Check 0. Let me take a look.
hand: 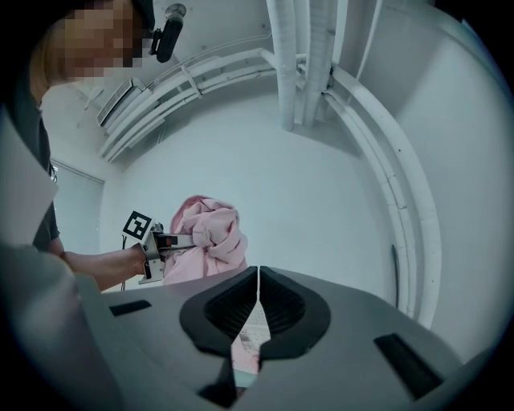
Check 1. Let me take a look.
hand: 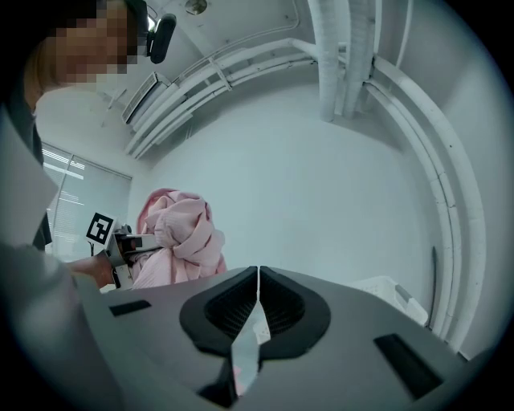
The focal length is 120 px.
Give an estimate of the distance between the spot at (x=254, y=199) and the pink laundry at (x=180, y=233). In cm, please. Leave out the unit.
71.1
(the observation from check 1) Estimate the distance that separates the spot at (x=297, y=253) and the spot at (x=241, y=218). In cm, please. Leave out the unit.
45.7
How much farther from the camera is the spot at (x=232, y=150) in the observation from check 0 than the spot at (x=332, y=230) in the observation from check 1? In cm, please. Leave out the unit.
35.5
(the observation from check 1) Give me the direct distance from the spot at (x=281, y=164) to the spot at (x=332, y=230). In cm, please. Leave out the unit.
56.8
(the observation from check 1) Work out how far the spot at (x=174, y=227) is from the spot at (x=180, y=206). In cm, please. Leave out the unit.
3.9
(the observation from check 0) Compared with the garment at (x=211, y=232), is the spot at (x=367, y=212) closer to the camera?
no
